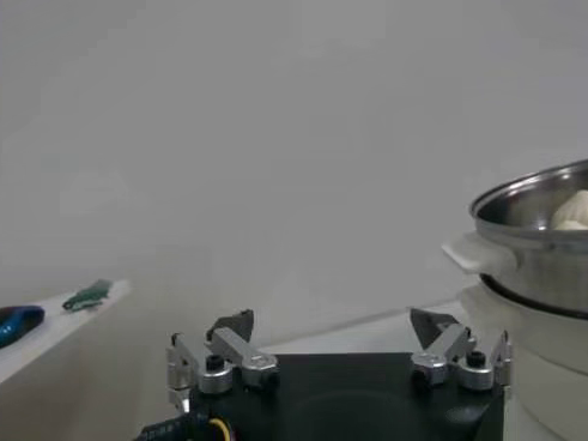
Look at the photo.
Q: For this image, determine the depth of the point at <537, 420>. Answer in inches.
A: About 15.2 inches.
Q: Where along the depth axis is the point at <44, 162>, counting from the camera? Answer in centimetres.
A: 64.7 centimetres.
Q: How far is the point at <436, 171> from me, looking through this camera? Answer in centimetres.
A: 65.2 centimetres, roughly.
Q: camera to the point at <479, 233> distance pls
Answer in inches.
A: Its depth is about 14.8 inches.
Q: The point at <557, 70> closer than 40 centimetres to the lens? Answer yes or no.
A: no
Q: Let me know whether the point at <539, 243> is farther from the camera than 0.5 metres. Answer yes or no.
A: no
